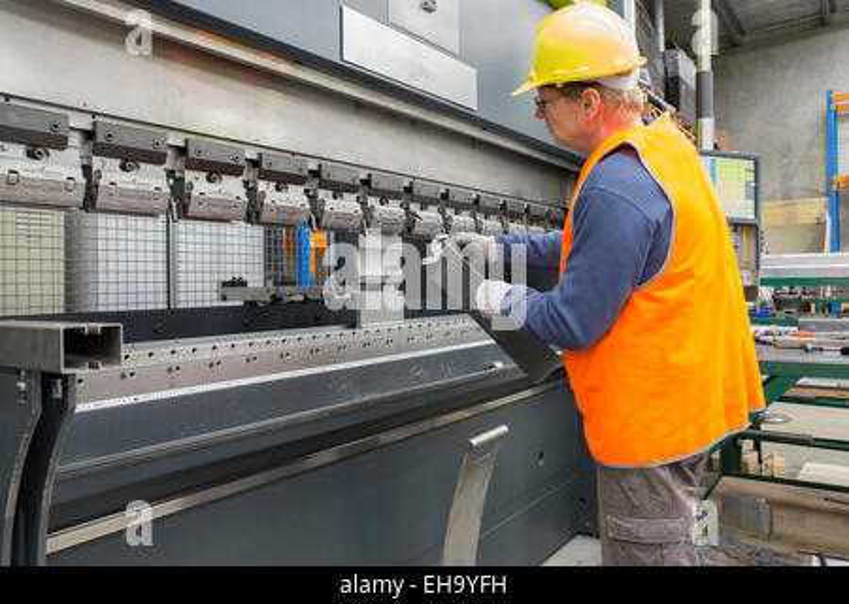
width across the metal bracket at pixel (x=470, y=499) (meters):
0.06
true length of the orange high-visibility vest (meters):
0.60
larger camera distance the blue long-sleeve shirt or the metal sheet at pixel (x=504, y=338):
metal sheet
